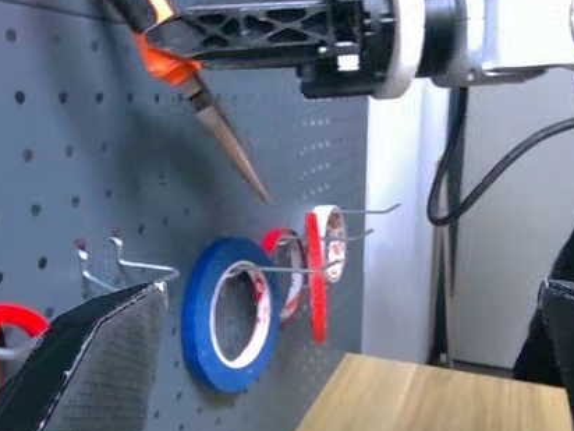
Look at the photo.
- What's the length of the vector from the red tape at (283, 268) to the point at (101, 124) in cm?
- Roughly 22.8 cm.
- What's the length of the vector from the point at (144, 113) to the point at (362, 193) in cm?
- Roughly 46.2 cm.
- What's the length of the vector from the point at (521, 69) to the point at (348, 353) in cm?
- Roughly 54.5 cm.
